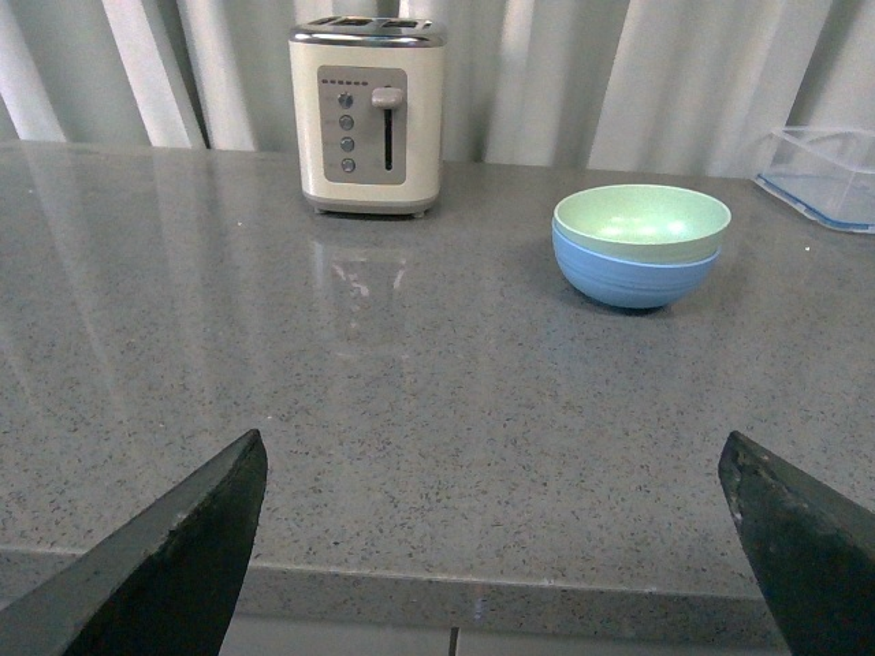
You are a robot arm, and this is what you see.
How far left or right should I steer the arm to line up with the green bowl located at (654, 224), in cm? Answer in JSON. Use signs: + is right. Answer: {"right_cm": 18.3}
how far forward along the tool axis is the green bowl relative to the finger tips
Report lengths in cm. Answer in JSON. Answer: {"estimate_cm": 38.6}
